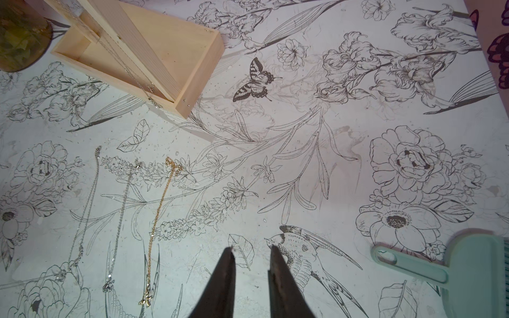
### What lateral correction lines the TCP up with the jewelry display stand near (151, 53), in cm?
left: 12.4 cm

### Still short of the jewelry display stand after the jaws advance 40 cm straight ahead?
no

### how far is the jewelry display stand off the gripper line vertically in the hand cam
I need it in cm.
up: 9.5 cm

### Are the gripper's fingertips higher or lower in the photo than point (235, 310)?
higher

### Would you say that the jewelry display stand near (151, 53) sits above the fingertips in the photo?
yes

